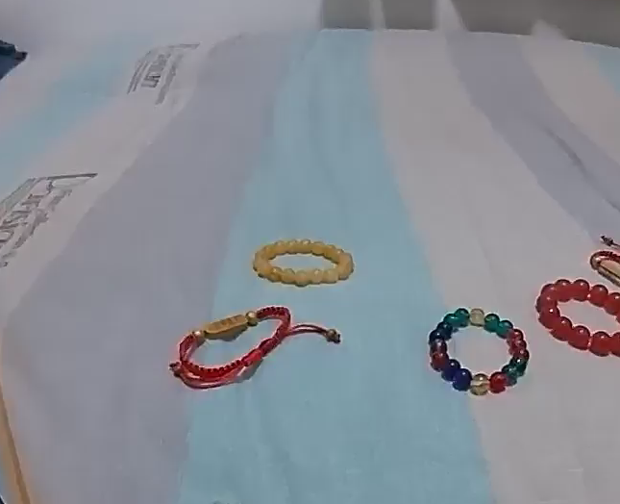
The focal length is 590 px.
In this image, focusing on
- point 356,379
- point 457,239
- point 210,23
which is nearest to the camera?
point 356,379

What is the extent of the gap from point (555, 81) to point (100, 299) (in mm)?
870

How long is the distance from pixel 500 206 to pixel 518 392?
25.7 centimetres

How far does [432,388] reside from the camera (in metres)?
0.301

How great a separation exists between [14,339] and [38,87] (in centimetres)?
86.0

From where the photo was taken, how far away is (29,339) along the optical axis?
1.151 feet

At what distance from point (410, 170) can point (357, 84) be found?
36.2 cm

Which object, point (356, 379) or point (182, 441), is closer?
point (182, 441)

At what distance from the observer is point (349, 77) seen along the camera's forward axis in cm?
93.6

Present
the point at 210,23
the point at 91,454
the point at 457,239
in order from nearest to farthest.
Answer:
the point at 91,454
the point at 457,239
the point at 210,23

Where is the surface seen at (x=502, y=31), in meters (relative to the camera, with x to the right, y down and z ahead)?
(0.419, -0.522, 1.238)

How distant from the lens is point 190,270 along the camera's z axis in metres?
0.420

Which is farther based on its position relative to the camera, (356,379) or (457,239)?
(457,239)

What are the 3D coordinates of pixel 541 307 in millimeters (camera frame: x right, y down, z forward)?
(149, 31, 361)

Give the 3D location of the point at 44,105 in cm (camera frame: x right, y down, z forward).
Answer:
(-46.0, -28.1, 95.5)

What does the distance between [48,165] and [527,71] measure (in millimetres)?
790

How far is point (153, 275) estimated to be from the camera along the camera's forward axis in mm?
414

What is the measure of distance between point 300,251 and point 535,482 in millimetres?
249

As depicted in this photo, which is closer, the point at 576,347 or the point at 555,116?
the point at 576,347

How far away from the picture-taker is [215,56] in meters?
1.059

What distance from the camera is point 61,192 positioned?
59.3 cm

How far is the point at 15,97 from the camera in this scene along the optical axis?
1.016 meters

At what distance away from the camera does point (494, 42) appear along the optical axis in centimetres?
111.8
